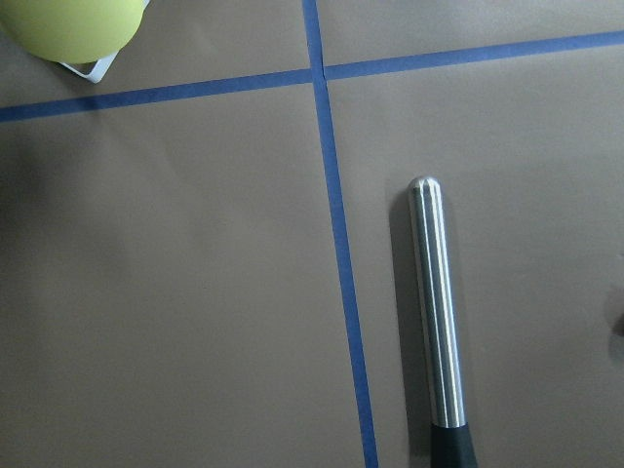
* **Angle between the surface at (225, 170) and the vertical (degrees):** 90
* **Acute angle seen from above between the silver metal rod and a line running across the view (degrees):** 84
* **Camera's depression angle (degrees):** 86
